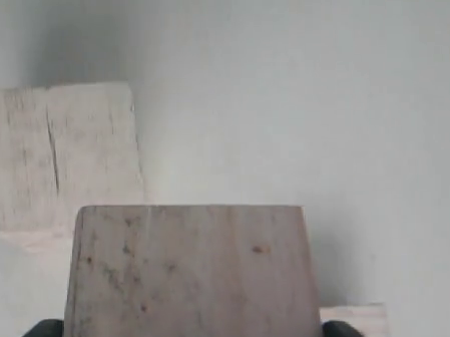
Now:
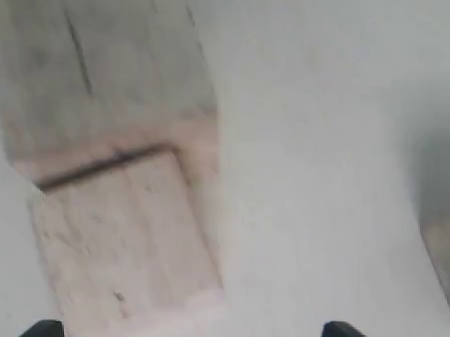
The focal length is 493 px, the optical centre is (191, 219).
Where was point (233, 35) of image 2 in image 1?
[174, 120]
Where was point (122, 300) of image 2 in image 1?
hidden
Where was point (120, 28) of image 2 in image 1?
[85, 136]
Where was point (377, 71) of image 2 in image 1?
[272, 173]
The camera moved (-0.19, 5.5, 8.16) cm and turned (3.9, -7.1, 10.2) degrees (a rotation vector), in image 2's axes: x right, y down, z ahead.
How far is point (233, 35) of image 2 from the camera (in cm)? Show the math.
Same point in image 1: (174, 120)
Lens distortion: small
With the camera's turn undone = (174, 120) rotated by (-3.9, 7.1, -10.2) degrees = (221, 153)
Disparity in y = 153 - 35 = 118 px
Pixels from centre = 153 - 219 = -66 px
Depth = (focal length * move down - pixels from centre * move ahead) / disparity = (493 * 5.5 - (-66) * 8.16) / 118 = (2711.5 - (-538.56)) / 118 = 3250.06 / 118 = 27.5 cm
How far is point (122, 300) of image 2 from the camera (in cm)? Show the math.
Same point in image 1: hidden, so can't triangulate
Depth: about 17.0 cm
